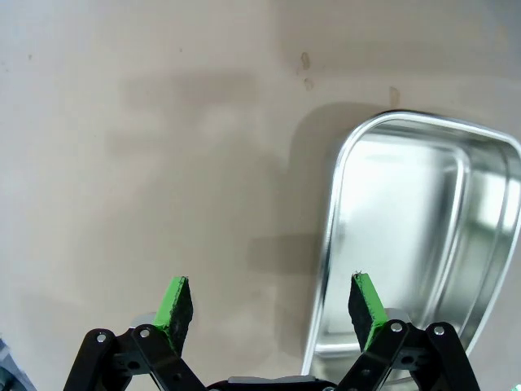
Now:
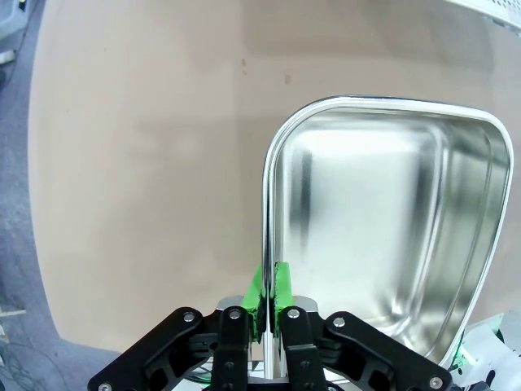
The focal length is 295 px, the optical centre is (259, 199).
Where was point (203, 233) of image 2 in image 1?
[239, 366]
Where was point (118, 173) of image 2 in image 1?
[85, 283]
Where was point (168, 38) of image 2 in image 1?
[139, 17]
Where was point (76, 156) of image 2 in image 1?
[19, 250]
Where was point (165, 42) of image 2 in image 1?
[132, 27]
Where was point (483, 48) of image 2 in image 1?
out of view
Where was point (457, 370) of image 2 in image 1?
out of view
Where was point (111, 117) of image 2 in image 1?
[54, 188]
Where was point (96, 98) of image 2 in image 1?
[25, 153]
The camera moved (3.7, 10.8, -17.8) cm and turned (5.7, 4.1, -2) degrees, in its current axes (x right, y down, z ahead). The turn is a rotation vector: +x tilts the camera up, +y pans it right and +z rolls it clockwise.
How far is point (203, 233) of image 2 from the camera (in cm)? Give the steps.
Match in image 1: (239, 366)
Lens distortion: too large to triangulate
Estimated depth ≈ 37.0 cm
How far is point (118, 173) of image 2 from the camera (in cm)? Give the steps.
Match in image 1: (85, 283)
Lens distortion: too large to triangulate
Estimated depth ≈ 34.8 cm
